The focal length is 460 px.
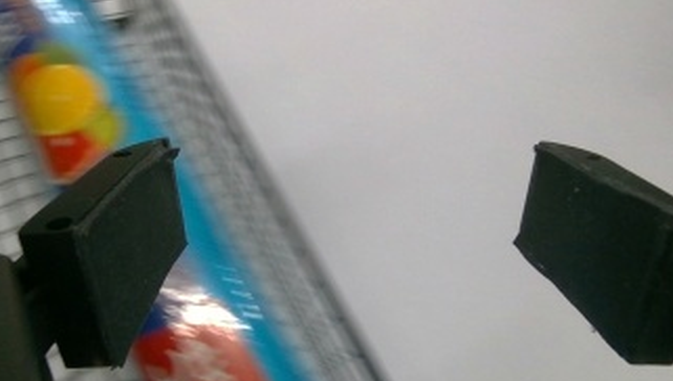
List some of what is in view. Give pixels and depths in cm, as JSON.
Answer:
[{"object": "tube", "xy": [61, 105], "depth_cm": 15.9}]

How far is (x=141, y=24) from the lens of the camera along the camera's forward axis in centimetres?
28.3

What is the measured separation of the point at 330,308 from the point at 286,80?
0.145 m

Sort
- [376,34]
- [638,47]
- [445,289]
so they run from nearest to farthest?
[445,289] → [376,34] → [638,47]

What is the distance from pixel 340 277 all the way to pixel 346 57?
0.497ft

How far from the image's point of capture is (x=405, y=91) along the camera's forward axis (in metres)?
0.303

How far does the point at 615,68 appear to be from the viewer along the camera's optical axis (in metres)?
0.356

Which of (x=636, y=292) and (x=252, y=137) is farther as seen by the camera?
(x=252, y=137)

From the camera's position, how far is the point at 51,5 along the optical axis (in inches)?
6.76

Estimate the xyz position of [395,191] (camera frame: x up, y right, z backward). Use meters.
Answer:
(-0.001, 0.034, -0.265)

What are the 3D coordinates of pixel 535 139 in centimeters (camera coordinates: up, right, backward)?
(3.4, 13.2, -30.6)

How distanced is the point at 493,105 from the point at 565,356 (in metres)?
0.164

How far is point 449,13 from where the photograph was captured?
13.69 inches

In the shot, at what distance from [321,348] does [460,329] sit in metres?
0.073

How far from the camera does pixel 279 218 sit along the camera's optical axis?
0.795ft

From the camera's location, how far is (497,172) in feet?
0.939

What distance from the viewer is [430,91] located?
1.007 feet

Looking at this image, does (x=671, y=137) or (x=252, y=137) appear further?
(x=671, y=137)
